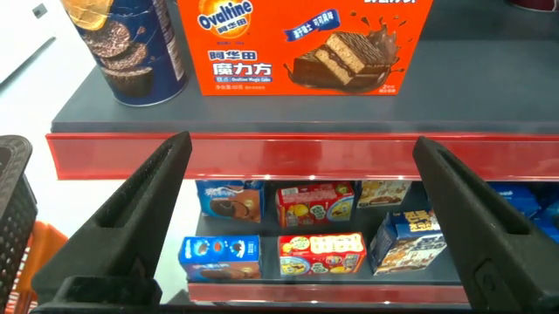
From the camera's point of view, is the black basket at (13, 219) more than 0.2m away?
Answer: yes
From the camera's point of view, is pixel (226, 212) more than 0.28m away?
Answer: yes
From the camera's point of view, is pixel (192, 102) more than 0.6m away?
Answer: no
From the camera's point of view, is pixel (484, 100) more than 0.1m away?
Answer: yes
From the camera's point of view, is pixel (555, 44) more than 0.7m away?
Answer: no
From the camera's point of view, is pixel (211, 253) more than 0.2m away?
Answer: yes
